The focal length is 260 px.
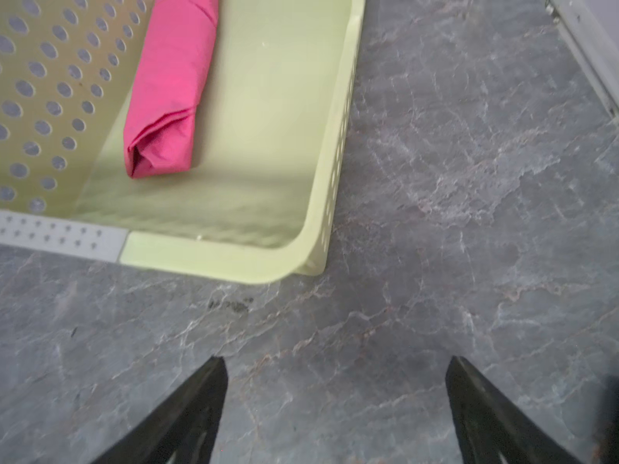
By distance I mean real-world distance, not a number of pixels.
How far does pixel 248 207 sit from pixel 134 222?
0.271ft

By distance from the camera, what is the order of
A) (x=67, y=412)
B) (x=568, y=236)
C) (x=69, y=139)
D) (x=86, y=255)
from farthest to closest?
1. (x=69, y=139)
2. (x=67, y=412)
3. (x=568, y=236)
4. (x=86, y=255)

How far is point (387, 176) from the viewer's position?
0.172m

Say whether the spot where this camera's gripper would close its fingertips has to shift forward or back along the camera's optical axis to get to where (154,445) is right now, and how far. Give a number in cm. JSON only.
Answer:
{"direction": "back", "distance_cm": 3.0}

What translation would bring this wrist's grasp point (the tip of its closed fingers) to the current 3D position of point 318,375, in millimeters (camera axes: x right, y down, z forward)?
(-3, 27, 52)

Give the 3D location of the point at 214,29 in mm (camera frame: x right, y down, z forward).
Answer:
(-80, -162, 227)

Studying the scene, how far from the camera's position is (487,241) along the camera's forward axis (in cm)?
14.9

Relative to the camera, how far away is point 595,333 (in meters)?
0.125

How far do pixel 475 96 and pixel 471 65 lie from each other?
0.028m

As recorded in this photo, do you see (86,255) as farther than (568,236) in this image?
No

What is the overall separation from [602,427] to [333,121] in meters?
0.184

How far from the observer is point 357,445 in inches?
5.31

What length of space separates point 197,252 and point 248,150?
0.124 metres

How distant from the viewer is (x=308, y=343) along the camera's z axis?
154 millimetres

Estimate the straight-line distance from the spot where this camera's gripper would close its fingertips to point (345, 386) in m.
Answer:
0.059

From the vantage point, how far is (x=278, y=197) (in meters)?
0.179

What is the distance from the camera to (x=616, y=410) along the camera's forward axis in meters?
0.115

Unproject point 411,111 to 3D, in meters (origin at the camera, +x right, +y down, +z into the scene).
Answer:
(0.076, -0.083, 0.183)

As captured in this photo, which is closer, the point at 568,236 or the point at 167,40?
the point at 568,236

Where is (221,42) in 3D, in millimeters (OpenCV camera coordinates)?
(-76, -157, 234)

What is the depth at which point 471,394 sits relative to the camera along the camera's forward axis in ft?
0.247

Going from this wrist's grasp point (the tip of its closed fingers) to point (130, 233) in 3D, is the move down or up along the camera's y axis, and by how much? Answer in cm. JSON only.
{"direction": "up", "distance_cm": 4.7}

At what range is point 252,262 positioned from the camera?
8.4cm

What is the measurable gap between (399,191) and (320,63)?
0.393 feet

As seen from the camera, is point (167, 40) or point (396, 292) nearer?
point (396, 292)

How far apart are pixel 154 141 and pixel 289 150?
9.0 cm

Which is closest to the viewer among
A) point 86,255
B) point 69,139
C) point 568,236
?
point 86,255
